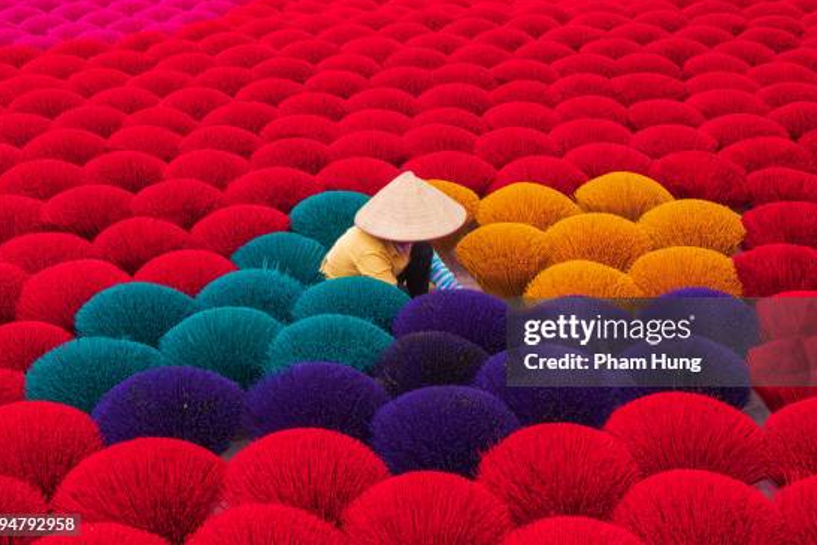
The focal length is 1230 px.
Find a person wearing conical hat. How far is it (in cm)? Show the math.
Position in the image: (399, 238)
Opposite edges: (326, 276), (459, 203)
Apparent size = sqrt((459 - 326)^2 + (276 - 203)^2) = 152 px
Real size: about 58.2 cm
Depth = focal length * real size / apparent size = 1230 * 58.2 / 152 = 471.0 cm
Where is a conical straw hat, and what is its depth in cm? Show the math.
Position in the image: (409, 212)
Opposite edges: (354, 215), (465, 211)
Apparent size = sqrt((465 - 354)^2 + (215 - 211)^2) = 111 px
Real size: about 42.1 cm
Depth = focal length * real size / apparent size = 1230 * 42.1 / 111 = 466.5 cm
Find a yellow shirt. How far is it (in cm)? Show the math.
Position in the image: (363, 257)
Opposite edges: (326, 256), (408, 260)
Apparent size = sqrt((408 - 326)^2 + (260 - 256)^2) = 82 px
Real size: about 31.6 cm
Depth = focal length * real size / apparent size = 1230 * 31.6 / 82 = 474.0 cm
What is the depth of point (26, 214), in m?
5.131
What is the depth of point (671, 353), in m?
4.063
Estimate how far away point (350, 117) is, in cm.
600.7
